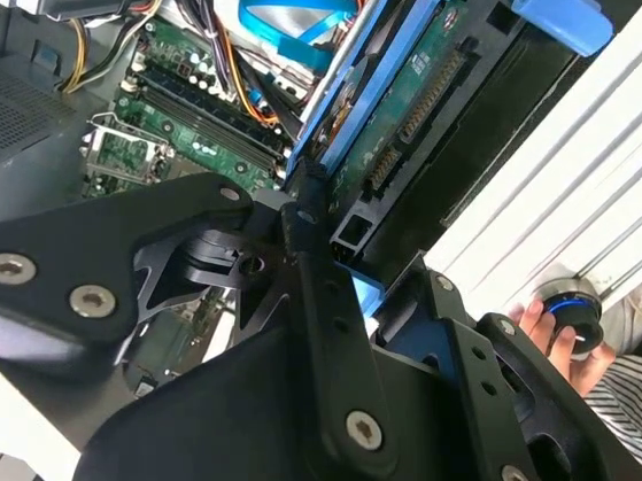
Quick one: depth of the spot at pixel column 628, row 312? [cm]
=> 71.7 centimeters
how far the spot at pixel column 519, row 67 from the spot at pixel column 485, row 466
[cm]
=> 8.3 centimeters
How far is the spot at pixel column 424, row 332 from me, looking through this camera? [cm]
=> 10.9 centimeters
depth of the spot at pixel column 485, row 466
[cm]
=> 6.7 centimeters
